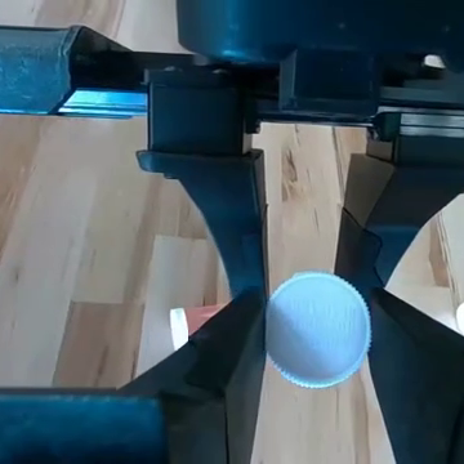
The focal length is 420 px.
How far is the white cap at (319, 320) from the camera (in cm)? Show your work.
True size: about 2.7 cm
Edges: (319, 272), (319, 388)
Size in the image = 388 - 272 = 116 px
Distance = focal length * true size / size in the image = 420 * 2.7 / 116 = 9.8 cm
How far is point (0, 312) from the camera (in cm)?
24.0
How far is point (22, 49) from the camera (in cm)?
10.3
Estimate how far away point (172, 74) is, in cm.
11.0
